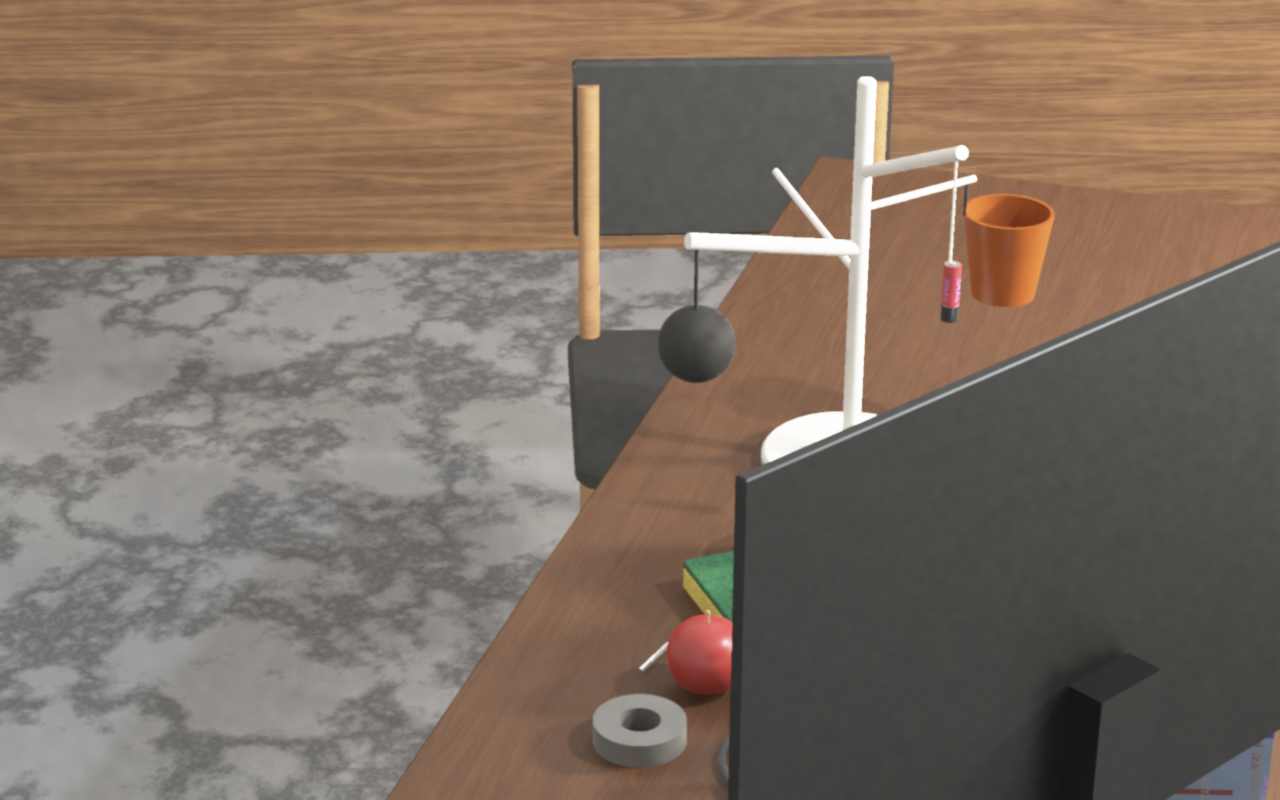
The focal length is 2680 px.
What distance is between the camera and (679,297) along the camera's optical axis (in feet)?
16.02

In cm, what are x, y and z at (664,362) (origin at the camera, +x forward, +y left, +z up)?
(228.1, -2.1, 3.2)

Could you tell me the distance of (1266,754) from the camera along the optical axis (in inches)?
74.46

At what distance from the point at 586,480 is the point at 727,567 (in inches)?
44.50

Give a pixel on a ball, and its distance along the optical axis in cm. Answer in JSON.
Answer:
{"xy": [696, 343], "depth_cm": 225.7}

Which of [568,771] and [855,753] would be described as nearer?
[855,753]

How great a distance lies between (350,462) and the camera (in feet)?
14.13

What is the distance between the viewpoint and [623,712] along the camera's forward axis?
202.0 cm

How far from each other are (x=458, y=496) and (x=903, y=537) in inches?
111.18

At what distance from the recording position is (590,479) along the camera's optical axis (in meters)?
3.32

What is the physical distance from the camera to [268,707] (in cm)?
366.8

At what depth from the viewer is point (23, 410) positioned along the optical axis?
14.649 feet

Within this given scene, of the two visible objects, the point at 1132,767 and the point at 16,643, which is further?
the point at 16,643

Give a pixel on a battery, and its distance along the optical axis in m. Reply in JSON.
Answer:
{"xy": [950, 291], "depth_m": 2.189}

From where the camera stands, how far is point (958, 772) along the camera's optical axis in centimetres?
152.9

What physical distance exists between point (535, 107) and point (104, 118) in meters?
0.79

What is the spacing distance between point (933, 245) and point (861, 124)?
614 millimetres

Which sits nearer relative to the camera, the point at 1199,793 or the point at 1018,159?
the point at 1199,793

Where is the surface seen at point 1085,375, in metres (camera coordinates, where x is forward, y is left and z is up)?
(1.479, -0.245, 0.014)
